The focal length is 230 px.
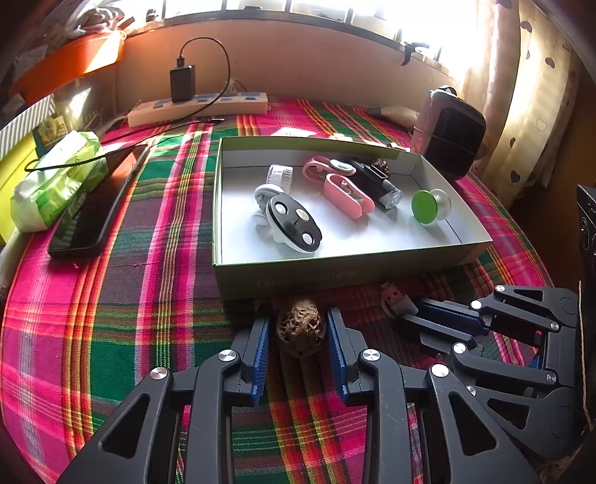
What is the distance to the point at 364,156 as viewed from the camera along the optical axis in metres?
0.234

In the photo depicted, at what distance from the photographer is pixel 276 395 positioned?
4.05 inches

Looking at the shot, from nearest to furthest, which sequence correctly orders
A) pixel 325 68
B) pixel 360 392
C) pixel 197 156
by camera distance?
1. pixel 360 392
2. pixel 197 156
3. pixel 325 68

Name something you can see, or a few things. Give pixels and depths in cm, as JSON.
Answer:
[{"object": "tabletop", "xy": [111, 315], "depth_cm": 10.7}, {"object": "pink clip", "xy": [347, 195], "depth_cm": 18.3}, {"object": "green-capped spool", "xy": [428, 206], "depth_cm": 19.4}, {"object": "small black flashlight", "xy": [376, 184], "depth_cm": 20.2}, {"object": "shallow open box", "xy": [335, 272], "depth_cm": 12.8}, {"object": "black oval disc", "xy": [294, 222], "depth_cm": 14.9}]

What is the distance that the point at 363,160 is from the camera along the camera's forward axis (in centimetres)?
23.0

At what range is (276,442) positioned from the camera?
0.282 ft

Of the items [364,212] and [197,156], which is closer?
[364,212]

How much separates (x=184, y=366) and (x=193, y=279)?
5.5cm

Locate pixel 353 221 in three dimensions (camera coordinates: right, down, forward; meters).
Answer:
(0.047, -0.027, 0.191)

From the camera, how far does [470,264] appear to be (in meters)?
0.189

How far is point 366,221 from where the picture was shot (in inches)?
7.62

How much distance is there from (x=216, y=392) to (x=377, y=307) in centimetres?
11.6

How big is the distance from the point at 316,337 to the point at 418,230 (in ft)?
0.522

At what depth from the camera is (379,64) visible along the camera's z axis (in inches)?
15.28

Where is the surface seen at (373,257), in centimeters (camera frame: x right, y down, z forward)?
(4.3, 0.2, 12.5)

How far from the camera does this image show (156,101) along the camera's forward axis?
0.981ft

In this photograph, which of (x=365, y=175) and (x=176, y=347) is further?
(x=365, y=175)

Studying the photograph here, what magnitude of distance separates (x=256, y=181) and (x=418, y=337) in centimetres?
18.1
